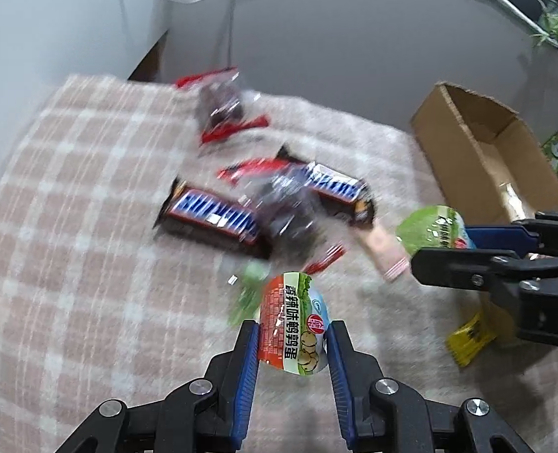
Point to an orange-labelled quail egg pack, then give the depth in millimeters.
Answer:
[294,323], 111 millimeters

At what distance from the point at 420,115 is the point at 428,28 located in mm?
417

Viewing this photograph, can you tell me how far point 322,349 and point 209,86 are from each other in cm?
19.9

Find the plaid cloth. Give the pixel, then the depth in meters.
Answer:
(52,230), 0.164 meters

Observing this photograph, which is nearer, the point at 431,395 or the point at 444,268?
the point at 444,268

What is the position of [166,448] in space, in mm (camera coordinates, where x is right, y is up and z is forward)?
(-25, -47, 49)

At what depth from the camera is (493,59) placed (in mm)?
506

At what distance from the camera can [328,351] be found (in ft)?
0.339

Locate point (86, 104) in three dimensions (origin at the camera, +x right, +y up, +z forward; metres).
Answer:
(-0.173, 0.113, 0.217)

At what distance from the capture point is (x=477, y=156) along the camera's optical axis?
0.204m

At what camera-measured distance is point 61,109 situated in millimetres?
210

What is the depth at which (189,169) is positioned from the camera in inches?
8.21

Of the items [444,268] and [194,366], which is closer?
[444,268]

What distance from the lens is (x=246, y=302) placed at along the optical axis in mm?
172

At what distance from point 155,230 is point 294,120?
0.149 metres

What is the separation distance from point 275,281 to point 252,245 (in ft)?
0.193

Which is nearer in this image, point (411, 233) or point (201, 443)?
point (201, 443)

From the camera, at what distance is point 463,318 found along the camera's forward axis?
0.199 m

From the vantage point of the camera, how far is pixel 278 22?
21.01 inches
